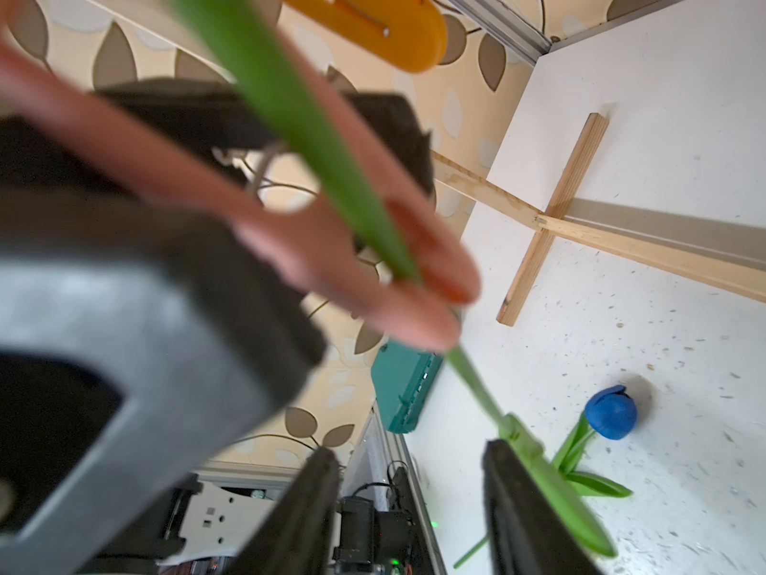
[INFO] lens-to-blue flower distance: 27.3 centimeters
[INFO] the blue flower aperture needed: 4.0 centimeters
